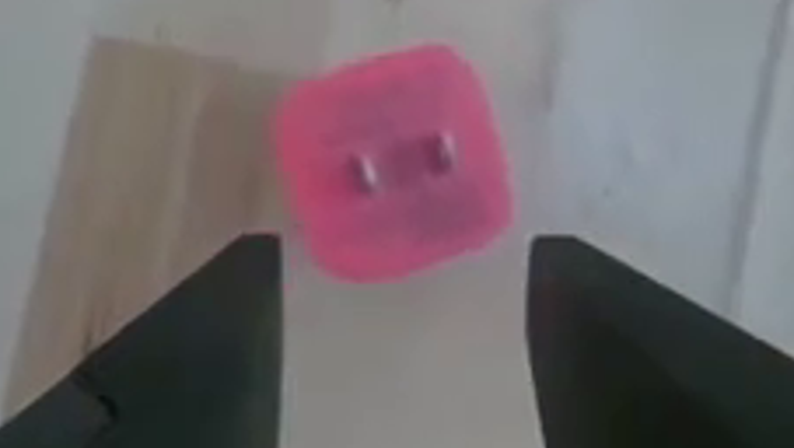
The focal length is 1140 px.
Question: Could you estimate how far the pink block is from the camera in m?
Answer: 0.180 m

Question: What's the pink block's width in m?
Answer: 0.036 m

